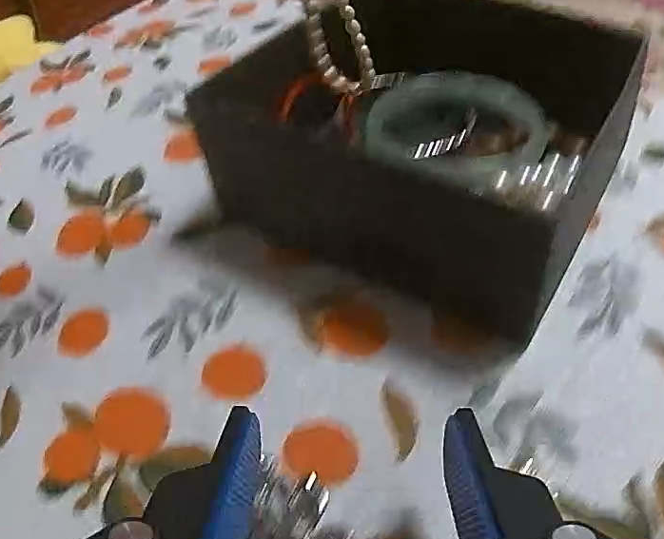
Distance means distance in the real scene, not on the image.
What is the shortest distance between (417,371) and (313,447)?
39 millimetres

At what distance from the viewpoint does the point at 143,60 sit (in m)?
0.348

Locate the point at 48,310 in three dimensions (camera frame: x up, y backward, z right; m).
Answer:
(-0.015, -0.207, -0.109)

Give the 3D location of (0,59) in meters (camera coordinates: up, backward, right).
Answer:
(0.248, -0.580, -0.391)

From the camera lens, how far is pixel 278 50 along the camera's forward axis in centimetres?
21.7

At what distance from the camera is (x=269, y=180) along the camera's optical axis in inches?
7.53

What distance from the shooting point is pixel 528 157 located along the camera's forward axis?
206 mm

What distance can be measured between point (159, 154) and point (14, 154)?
0.100m

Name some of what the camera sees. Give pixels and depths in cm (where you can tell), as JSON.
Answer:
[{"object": "black box", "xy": [413, 202], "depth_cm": 15.8}, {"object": "green jade bangle", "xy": [441, 116]}]

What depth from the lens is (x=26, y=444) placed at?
0.549 ft

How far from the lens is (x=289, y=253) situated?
213 millimetres

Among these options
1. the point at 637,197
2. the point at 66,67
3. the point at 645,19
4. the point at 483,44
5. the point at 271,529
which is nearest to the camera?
the point at 271,529

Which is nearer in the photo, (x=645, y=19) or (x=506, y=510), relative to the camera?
(x=506, y=510)

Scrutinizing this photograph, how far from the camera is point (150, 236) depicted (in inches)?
9.01

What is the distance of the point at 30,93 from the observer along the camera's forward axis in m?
0.347

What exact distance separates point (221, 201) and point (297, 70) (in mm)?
63

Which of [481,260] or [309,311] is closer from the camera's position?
[481,260]

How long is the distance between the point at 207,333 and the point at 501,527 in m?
0.134
